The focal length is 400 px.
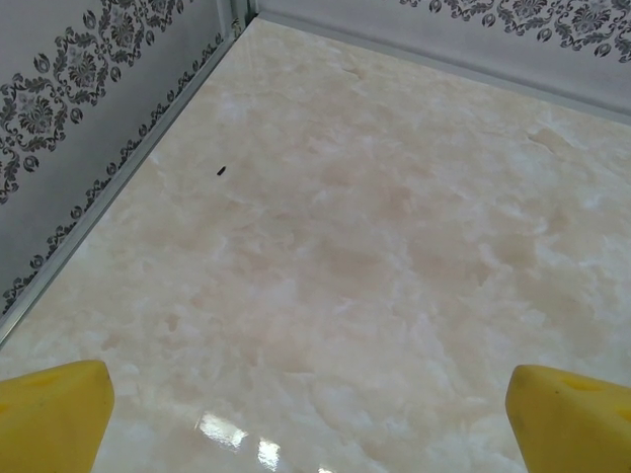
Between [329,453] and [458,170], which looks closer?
[329,453]

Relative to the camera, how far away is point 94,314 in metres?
0.312

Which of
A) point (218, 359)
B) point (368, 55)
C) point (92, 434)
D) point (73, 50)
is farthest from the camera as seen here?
point (368, 55)

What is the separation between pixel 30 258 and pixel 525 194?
46.6 cm

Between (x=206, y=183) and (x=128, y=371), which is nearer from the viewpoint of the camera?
(x=128, y=371)

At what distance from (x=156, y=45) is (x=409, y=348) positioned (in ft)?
1.322

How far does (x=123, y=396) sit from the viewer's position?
0.285m

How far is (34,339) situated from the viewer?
0.301 meters

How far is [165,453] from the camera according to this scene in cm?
26.9

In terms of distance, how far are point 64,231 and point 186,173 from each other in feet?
0.446

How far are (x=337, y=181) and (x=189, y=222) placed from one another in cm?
14.2

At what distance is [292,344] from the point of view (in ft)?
1.008

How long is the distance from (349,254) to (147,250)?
0.174m

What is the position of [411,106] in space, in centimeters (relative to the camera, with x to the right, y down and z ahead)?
(10.4, -14.0, 43.2)

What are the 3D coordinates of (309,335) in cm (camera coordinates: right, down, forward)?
(-0.5, 7.7, 31.1)

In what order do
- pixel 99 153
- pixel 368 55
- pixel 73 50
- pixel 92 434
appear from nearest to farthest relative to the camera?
pixel 92 434 → pixel 73 50 → pixel 99 153 → pixel 368 55

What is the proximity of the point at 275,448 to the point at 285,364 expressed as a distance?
0.187 feet

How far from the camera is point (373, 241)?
352mm

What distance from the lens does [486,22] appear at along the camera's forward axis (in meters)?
0.439

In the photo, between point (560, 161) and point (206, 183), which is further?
point (560, 161)

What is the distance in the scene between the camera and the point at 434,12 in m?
0.450

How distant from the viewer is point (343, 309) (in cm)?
32.2

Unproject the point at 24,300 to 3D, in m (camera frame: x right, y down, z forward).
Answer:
(-0.245, 0.054, 0.327)
